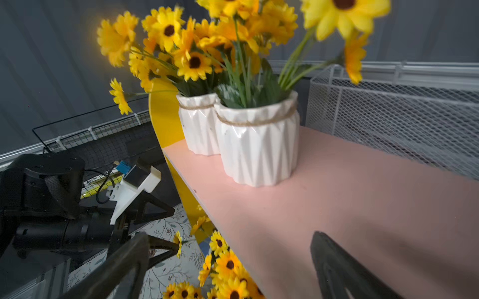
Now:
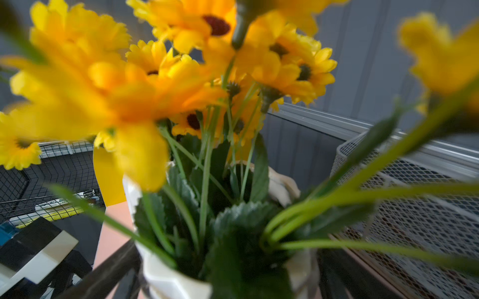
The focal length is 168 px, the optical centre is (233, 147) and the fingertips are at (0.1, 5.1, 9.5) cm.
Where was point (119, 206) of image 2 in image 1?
[177, 145]
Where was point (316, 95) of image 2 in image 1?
[289, 36]
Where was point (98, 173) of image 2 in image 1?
[153, 126]
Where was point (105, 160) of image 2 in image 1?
[164, 112]
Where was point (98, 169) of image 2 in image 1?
[155, 121]
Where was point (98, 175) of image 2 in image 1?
[153, 127]
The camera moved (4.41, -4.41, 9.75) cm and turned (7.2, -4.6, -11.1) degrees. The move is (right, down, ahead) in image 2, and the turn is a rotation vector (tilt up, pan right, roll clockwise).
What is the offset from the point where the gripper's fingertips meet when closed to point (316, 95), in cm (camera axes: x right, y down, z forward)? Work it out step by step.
In image 1: (289, 36)
Lens distortion: small, but non-square pixels can throw off triangulation
Depth by eye ≈ 8.0 cm
Right of the camera ≈ 4.0 cm
Down from the camera ≈ -2.3 cm
Offset = (right, down, depth) - fingertips = (4.0, -2.3, 8.0) - (0.1, 5.1, 9.5) = (3.9, -7.4, -1.5) cm
Between the fingers? no
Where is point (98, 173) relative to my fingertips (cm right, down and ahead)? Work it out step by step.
In image 1: (153, 126)
Lens distortion: small
Corrected for the turn = (153, 126) rotated by (-7.2, 4.6, 11.1) degrees = (173, 134)
Parallax in x = 173 - 98 = 75 px
Pixels from centre = 173 - 233 = -60 px
Depth = (focal length × move right - pixels from centre × move ahead) / parallax = (168 × 4.41 - (-60) × 9.75) / 75 = (740.88 - (-585)) / 75 = 1325.88 / 75 = 17.7 cm
Right of the camera = (x - centre x) × depth / focal length = (98 - 233) × 17.7 / 168 = -14.2 cm
Down from the camera = (y - centre y) × depth / focal length = (173 - 147) × 17.7 / 168 = 2.7 cm
Offset = (right, down, depth) - fingertips = (-14.2, 2.7, 17.7) - (0.1, 5.1, 9.5) = (-14.3, -2.4, 8.2) cm
Between the fingers? no
